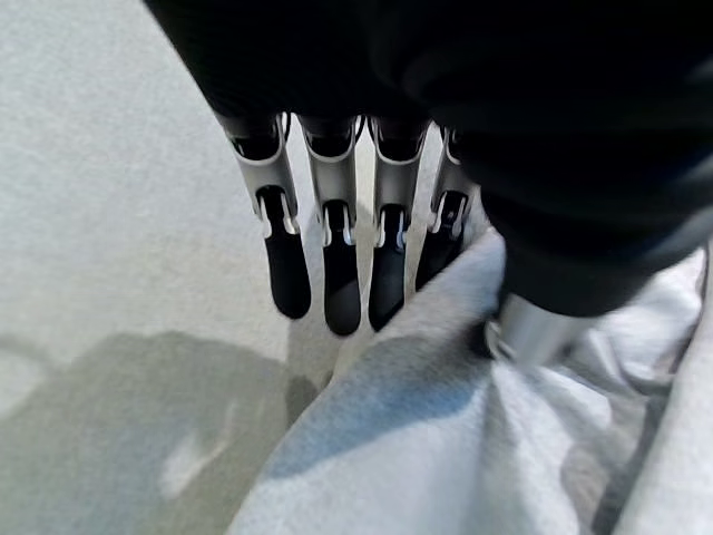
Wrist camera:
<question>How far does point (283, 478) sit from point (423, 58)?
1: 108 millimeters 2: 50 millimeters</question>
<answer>1</answer>
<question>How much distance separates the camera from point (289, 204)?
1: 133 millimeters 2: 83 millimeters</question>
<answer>1</answer>
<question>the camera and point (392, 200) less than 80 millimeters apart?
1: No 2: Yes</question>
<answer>1</answer>
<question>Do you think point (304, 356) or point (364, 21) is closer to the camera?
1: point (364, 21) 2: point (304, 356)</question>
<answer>1</answer>
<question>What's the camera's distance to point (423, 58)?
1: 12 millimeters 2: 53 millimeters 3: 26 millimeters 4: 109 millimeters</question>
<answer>2</answer>
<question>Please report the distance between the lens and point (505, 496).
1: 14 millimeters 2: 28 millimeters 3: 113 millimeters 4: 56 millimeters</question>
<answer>3</answer>
